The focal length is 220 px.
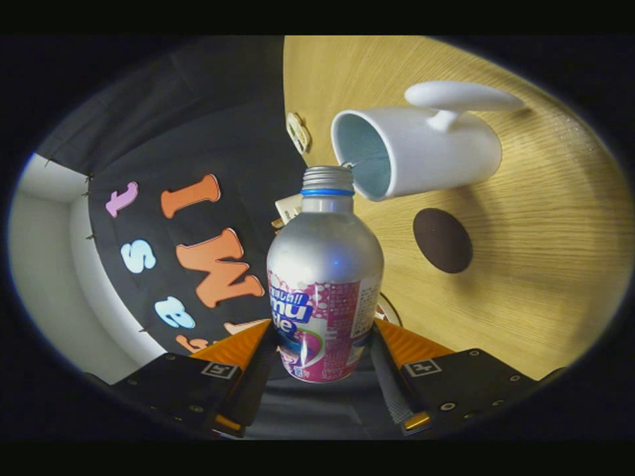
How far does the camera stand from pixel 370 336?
0.121 m

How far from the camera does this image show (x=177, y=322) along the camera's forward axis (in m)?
0.754

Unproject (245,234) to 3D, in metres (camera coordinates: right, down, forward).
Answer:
(-0.252, -0.016, 0.732)

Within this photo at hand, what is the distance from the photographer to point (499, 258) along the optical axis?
12.2cm

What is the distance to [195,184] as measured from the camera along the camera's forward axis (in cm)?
65.6

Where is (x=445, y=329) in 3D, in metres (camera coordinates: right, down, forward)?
(0.178, 0.143, 0.236)

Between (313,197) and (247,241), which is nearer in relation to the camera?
(313,197)

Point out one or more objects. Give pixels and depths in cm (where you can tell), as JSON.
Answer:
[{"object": "light wooden table", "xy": [548, 265]}, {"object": "round dark brown coaster", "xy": [442, 240], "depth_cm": 19.2}, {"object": "curved handle", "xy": [468, 96]}]

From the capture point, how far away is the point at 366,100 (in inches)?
7.59

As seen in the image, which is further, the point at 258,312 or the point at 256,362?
the point at 258,312

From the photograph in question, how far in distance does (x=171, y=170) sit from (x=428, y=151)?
830mm

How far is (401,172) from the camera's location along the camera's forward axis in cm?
8.9

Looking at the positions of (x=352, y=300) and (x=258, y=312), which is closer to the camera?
(x=352, y=300)

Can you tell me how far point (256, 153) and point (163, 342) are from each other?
109.0 centimetres

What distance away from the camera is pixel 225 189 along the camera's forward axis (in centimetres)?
68.3

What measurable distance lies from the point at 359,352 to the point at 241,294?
75.1cm

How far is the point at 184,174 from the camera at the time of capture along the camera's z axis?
64.1cm

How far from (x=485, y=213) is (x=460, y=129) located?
0.261ft
